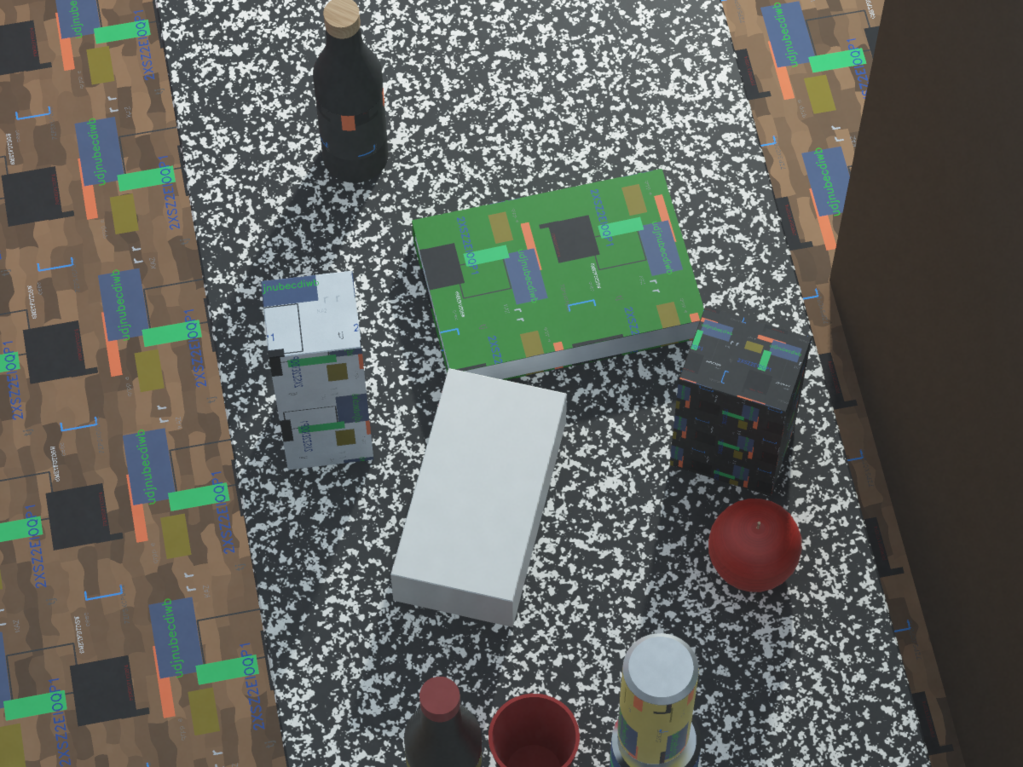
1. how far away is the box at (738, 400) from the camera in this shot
~7.8 feet
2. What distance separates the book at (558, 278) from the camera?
~8.4 feet
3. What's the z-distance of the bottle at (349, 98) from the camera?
~8.3 feet
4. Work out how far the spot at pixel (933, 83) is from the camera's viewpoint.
~9.5 feet
